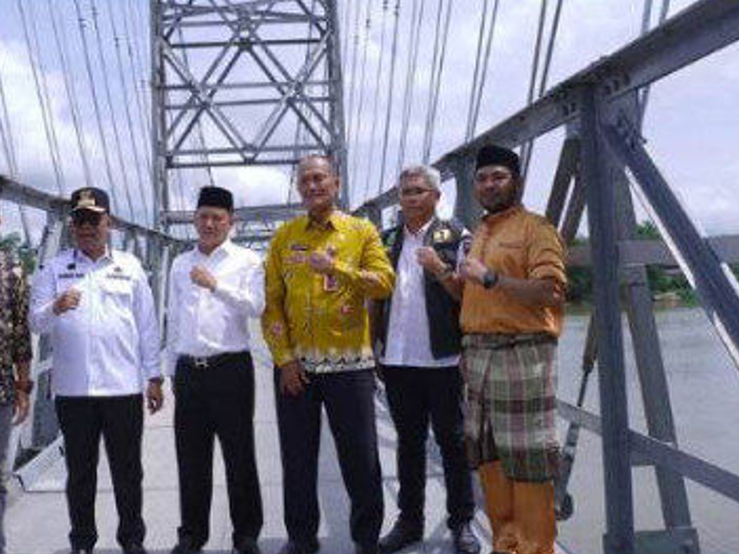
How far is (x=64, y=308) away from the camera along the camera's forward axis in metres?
2.90

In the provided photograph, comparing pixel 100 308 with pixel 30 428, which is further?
pixel 30 428

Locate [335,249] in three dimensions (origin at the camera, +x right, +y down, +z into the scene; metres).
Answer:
(-0.10, -0.08, 2.93)

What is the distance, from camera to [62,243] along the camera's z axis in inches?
195

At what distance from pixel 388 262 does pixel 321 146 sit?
1205 centimetres

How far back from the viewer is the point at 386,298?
305 cm

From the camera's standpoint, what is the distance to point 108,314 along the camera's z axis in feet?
9.70

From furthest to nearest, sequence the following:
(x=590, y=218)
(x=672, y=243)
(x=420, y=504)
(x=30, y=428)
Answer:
(x=30, y=428) → (x=420, y=504) → (x=590, y=218) → (x=672, y=243)

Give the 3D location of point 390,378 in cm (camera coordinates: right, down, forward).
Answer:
(5, 29, 310)

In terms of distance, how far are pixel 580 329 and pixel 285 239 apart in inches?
792

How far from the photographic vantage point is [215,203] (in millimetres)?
3066

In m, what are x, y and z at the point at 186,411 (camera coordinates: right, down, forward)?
(-0.54, 0.39, 3.02)

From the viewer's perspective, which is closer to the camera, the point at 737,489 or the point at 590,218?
the point at 737,489

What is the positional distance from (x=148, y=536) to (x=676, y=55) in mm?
2188

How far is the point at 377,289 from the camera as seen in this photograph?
9.53 feet

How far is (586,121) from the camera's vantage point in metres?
2.54

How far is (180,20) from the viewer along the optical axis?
14932 mm

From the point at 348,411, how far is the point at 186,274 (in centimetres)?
61

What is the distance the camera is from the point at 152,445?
5.14 meters

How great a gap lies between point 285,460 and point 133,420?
449 mm

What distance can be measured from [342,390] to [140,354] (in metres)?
0.61

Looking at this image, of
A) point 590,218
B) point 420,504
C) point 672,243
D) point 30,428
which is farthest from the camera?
point 30,428

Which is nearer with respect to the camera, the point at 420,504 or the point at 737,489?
the point at 737,489
